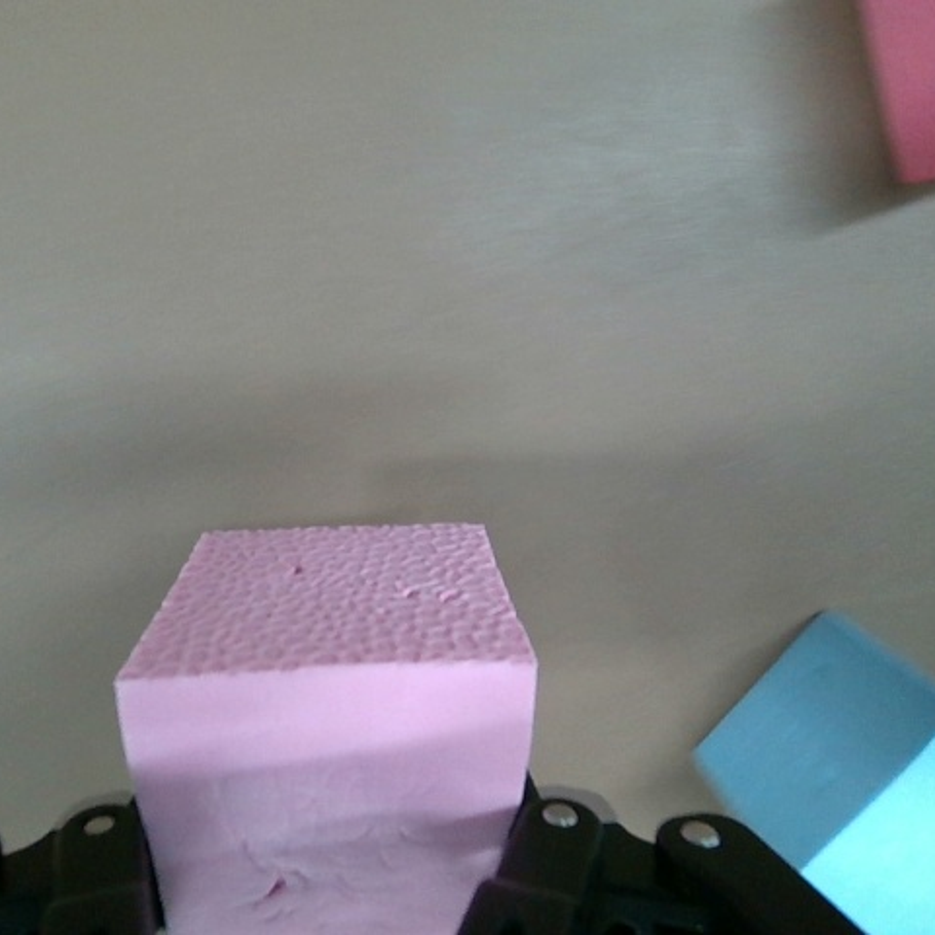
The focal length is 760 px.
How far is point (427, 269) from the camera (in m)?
0.207
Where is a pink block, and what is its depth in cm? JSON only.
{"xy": [324, 690], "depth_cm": 10.3}
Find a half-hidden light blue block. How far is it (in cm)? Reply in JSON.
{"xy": [840, 715], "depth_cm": 19.5}
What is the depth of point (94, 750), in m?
0.232
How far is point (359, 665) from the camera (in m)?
0.103
